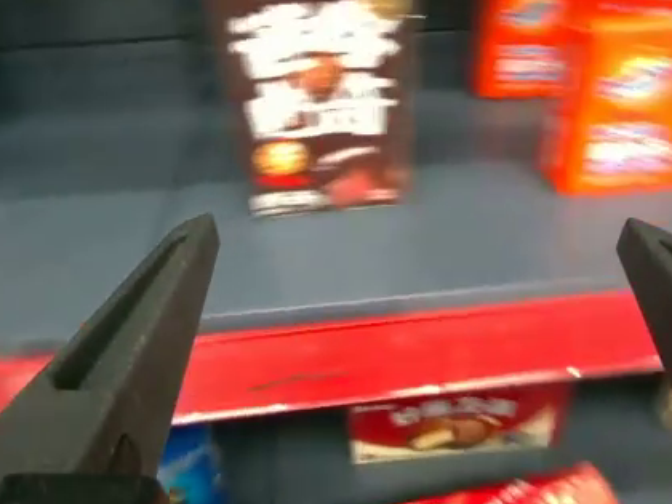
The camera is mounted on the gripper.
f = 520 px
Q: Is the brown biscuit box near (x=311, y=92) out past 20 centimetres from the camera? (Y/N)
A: Y
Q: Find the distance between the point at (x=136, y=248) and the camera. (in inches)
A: It's about 12.1 inches away.
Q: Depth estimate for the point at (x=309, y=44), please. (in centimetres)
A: Somewhere near 28.1 centimetres.
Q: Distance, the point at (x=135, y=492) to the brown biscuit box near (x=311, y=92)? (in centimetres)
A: ~26.0 centimetres
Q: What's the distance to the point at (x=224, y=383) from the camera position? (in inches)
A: About 10.0 inches from the camera.
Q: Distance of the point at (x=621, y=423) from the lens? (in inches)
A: About 25.7 inches.
